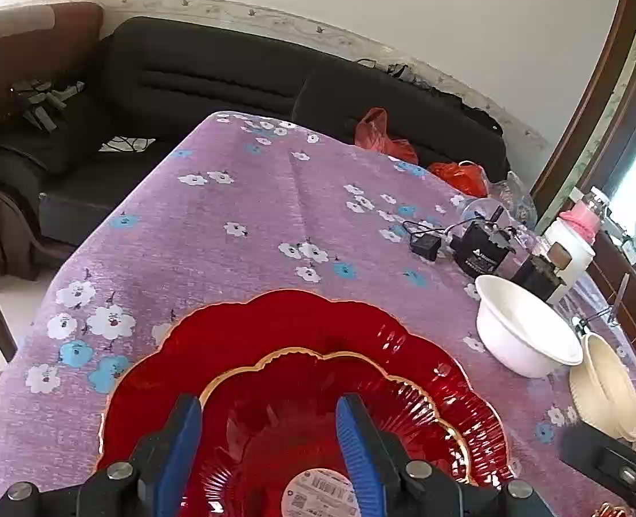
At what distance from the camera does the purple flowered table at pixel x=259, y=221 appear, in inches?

Roughly 12in.

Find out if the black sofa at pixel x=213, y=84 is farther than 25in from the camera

Yep

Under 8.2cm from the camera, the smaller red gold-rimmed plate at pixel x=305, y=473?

Nope

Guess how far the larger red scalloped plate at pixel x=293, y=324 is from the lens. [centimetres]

18cm, roughly.

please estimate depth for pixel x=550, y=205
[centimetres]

About 149cm.

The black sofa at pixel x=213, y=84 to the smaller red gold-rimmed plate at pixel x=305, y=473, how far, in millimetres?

~1345mm

